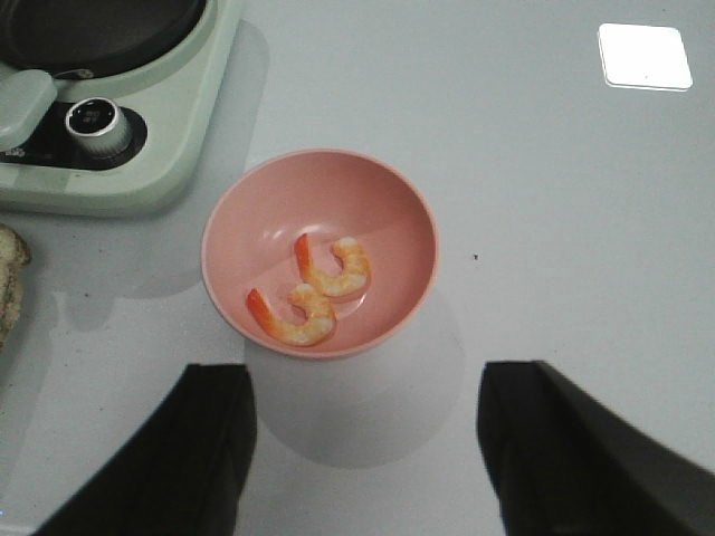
[INFO] estimated 3D distance, the spot at pixel (380, 338) to the spot at pixel (165, 469) (centimeters): 20.7
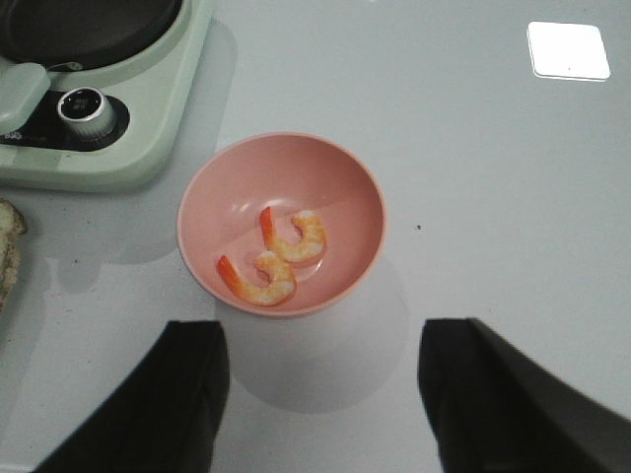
[INFO] estimated 3D distance, the spot at pixel (163, 225) to the spot at pixel (95, 310) (centimeters): 7.8
